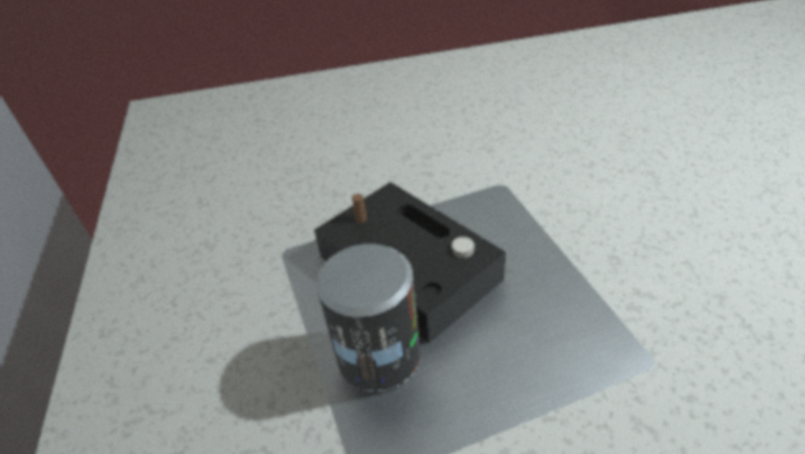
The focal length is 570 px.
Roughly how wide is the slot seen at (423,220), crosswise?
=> 0.018 metres
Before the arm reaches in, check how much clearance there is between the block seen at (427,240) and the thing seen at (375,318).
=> 0.005 metres
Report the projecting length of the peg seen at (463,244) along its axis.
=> 0.007 metres
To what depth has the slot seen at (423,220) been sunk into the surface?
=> 0.014 metres
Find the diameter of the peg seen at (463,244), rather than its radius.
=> 0.020 metres
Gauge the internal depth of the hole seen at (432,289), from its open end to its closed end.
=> 0.006 metres
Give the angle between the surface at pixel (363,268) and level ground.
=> 0 deg
